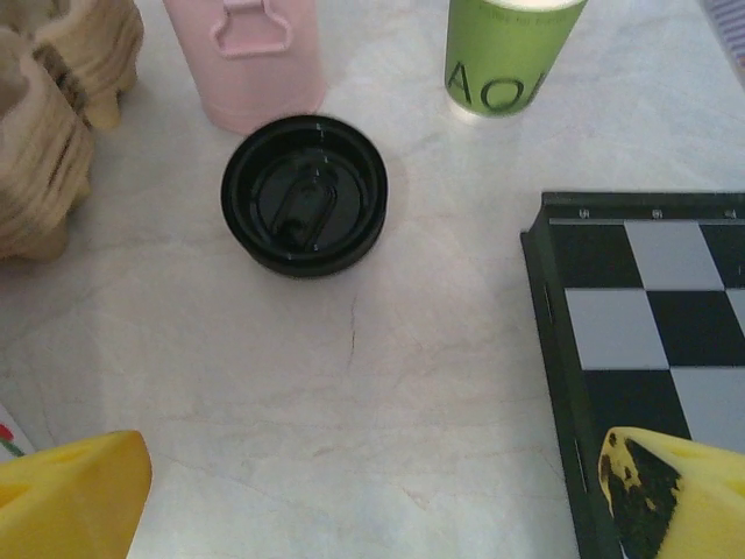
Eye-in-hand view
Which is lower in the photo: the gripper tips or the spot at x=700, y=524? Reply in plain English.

The spot at x=700, y=524 is lower in the photo.

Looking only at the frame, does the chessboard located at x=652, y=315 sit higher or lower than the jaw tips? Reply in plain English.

In the frame, the chessboard located at x=652, y=315 appears higher than the jaw tips.

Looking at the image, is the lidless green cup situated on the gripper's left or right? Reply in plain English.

Compared with the jaws, the lidless green cup is off to the right.

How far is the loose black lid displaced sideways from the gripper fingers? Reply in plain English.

For the fingers to line up with the loose black lid, the hand should shift 0.037 meters left.

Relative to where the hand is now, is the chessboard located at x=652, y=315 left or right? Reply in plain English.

For alignment with the chessboard, the direction of travel is right.

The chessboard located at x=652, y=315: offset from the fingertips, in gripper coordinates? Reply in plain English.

In the gripper's frame, the offset from the fingertips to the chessboard located at x=652, y=315 is 0.134 meters right, 0.038 meters down and 0.121 meters forward.

